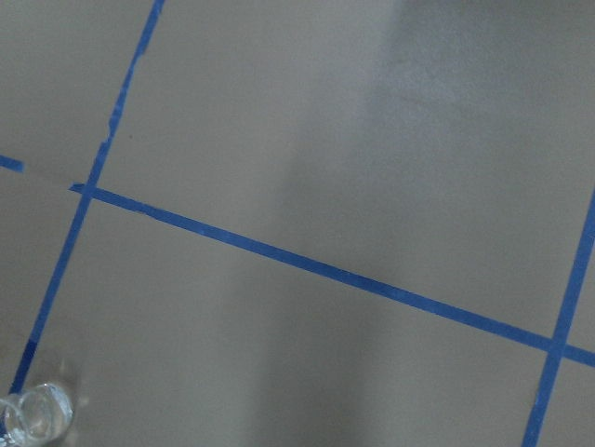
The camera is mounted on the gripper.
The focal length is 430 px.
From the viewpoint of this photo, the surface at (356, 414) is 33.2 centimeters away.
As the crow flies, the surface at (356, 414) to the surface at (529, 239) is 18.9 centimeters.
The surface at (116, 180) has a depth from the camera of 38.0 centimeters.
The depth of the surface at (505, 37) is 34.8 centimeters.
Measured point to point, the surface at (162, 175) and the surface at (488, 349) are 30.0 centimeters apart.
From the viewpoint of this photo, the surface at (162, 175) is 37.5 centimeters away.
